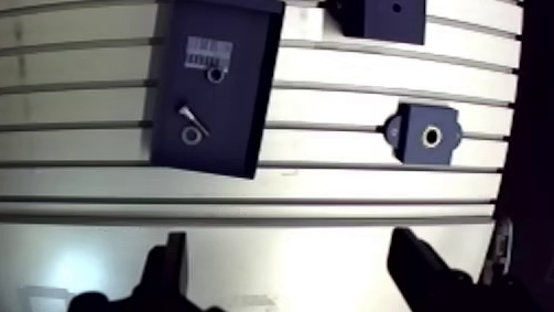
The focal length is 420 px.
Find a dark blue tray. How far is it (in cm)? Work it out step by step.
Location: (241, 100)
Opposite edges: (160, 74), (270, 90)
Apparent span = sqrt((270 - 160)^2 + (90 - 74)^2) = 111 px
Physical span ≈ 12.7 cm
Distance from the camera = focal length * physical span / apparent span = 420 * 12.7 / 111 = 48.1 cm
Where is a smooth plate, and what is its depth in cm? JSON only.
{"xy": [82, 268], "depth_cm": 56.3}
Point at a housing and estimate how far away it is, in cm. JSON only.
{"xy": [427, 136], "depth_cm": 49.2}
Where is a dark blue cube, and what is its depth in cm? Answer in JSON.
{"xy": [380, 9], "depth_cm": 38.8}
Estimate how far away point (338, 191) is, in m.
0.536
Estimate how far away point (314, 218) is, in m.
0.551
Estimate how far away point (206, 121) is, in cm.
49.7
